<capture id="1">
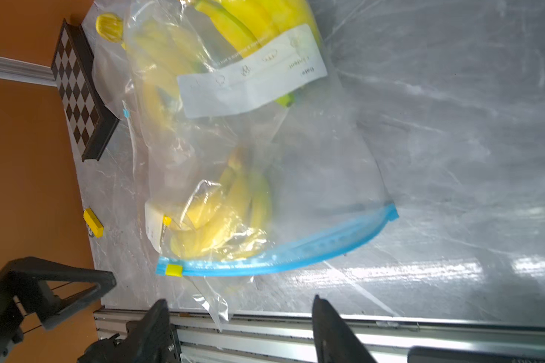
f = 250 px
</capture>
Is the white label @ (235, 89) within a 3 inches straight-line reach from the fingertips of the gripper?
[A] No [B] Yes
[A] No
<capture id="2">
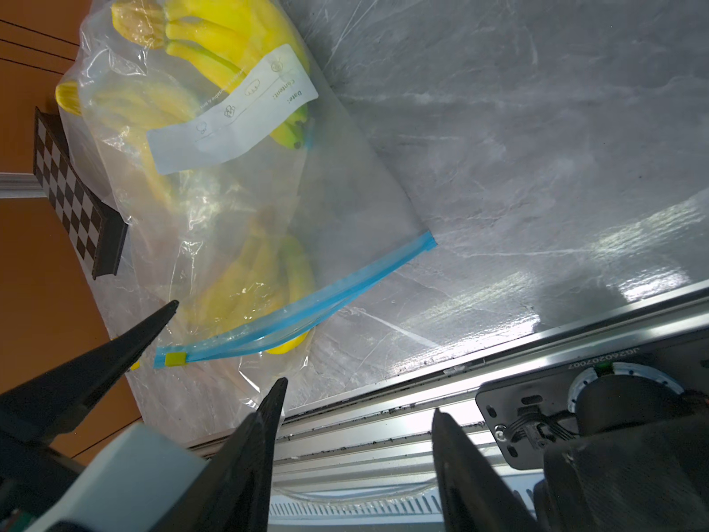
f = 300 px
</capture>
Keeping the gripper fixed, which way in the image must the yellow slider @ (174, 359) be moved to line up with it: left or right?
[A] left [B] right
[B] right
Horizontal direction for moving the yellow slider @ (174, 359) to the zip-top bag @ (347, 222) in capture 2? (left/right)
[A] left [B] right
[B] right
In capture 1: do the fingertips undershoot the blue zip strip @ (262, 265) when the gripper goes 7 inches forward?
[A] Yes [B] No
[B] No
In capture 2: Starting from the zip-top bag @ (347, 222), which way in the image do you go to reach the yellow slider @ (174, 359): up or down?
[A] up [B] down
[B] down
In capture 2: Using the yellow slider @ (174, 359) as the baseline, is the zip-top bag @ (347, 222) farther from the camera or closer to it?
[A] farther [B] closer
[A] farther
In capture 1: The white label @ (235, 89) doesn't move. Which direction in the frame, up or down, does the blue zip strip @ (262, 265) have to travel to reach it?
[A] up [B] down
[A] up
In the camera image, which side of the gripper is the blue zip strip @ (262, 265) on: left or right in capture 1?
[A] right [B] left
[A] right
